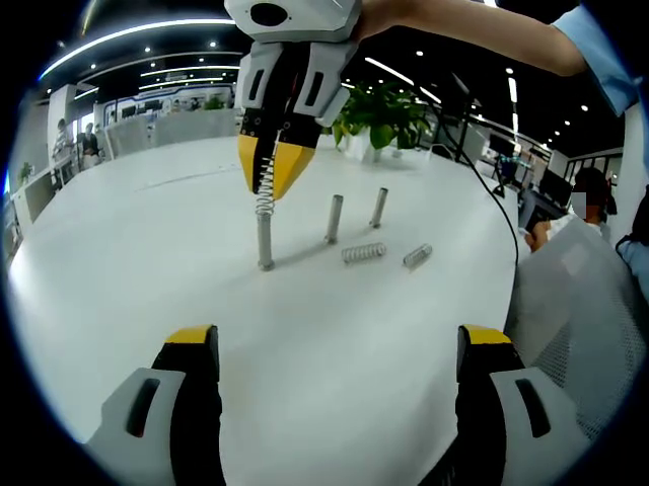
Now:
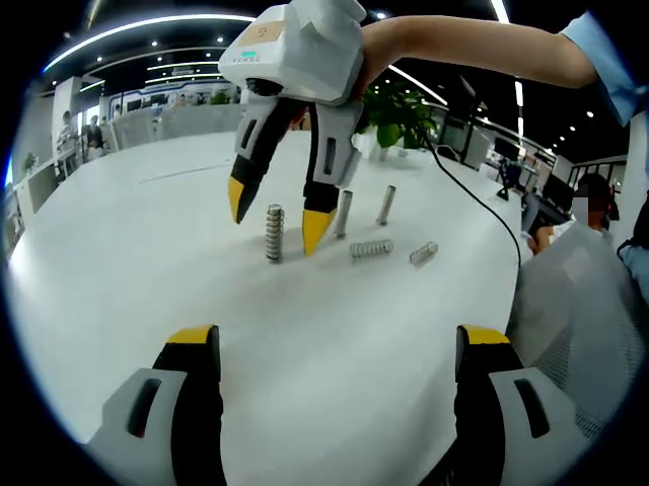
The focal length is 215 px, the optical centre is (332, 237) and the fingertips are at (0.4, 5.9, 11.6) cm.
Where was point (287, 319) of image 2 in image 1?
[280, 325]
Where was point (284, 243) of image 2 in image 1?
[275, 251]
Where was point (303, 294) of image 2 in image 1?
[296, 300]
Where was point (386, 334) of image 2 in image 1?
[380, 339]
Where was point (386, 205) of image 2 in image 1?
[379, 207]
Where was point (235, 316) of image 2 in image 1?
[231, 321]
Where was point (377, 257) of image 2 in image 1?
[370, 261]
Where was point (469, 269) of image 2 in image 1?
[465, 270]
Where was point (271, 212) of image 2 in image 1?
[260, 219]
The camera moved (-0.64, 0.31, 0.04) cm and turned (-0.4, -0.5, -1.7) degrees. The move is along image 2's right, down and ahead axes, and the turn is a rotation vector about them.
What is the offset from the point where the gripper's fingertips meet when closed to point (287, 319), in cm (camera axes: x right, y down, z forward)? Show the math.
In image 1: (280, 325)
Lens distortion: small
With the camera's turn undone = (280, 325) rotated by (0.4, 0.5, 1.7) degrees = (280, 322)
Shift in x = 280 − 287 = -7 px, too small to triangulate
Depth by eye ≈ 15.9 cm
Right of the camera ≈ -3.6 cm
Down from the camera ≈ 6.5 cm
Offset = (right, down, depth) − fingertips = (-3.6, 6.5, 15.9) − (0.4, 5.9, 11.6) = (-4.0, 0.6, 4.3) cm
Would closing now pinch that exact spot? no
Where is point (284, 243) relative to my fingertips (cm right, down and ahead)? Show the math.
In image 1: (275, 251)
Lens distortion: small
With the camera's turn undone = (275, 251) rotated by (0.4, 0.5, 1.7) degrees = (277, 248)
Shift in x = 277 − 284 = -7 px, too small to triangulate
Depth by eye ≈ 23.9 cm
Right of the camera ≈ -5.5 cm
Down from the camera ≈ 0.7 cm
Offset = (right, down, depth) − fingertips = (-5.5, 0.7, 23.9) − (0.4, 5.9, 11.6) = (-5.9, -5.2, 12.3) cm
Would closing now pinch that exact spot? no
